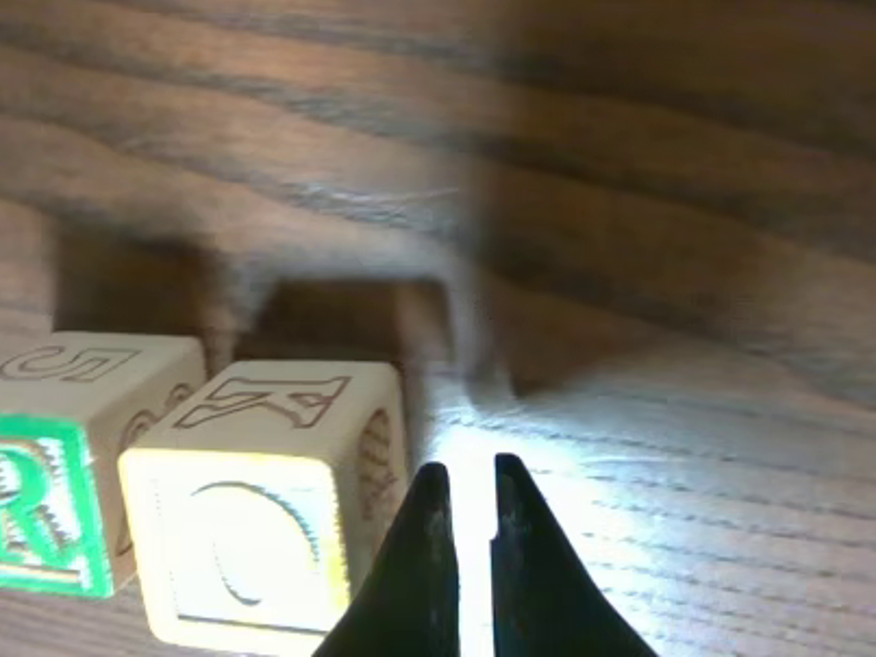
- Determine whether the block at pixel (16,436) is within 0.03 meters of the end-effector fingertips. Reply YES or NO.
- NO
